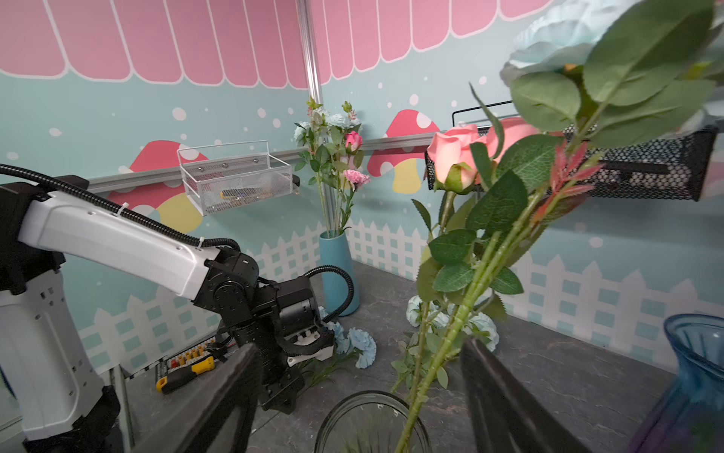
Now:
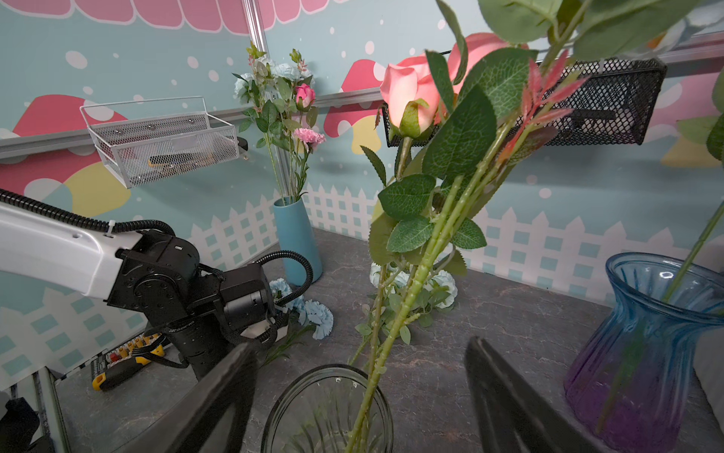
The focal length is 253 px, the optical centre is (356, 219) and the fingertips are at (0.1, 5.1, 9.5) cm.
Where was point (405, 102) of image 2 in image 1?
[450, 164]
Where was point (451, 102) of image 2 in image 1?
[490, 175]
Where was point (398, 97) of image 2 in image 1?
[443, 159]
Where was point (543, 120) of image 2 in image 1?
[569, 193]
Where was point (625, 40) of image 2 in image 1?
[636, 135]
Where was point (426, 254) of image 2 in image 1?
[467, 295]
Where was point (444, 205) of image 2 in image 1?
[483, 254]
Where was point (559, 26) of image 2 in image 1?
[579, 122]
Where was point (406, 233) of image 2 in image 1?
[450, 275]
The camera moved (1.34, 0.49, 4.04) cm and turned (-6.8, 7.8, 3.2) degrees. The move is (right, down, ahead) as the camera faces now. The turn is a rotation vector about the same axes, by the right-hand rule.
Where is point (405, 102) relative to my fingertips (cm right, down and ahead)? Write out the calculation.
Same point in image 1: (450, 164)
Lens distortion: small, but non-square pixels can throw off triangulation
Depth by eye: about 20.0 cm
Right of the camera: about 3.9 cm
Down from the camera: about -8.6 cm
From the fingertips = (right, down, depth) - fingertips = (3.9, -8.6, 20.0) - (0.1, 5.1, 9.5) = (3.8, -13.7, 10.5) cm
Between the fingers? no
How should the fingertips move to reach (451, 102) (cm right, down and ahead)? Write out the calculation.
Same point in image 1: (490, 175)
Lens distortion: small, but non-square pixels can throw off triangulation
Depth by eye: about 12.9 cm
Right of the camera: about 4.9 cm
Down from the camera: about -5.5 cm
From the fingertips = (right, down, depth) - fingertips = (4.9, -5.5, 12.9) - (0.1, 5.1, 9.5) = (4.8, -10.6, 3.4) cm
Between the fingers? no
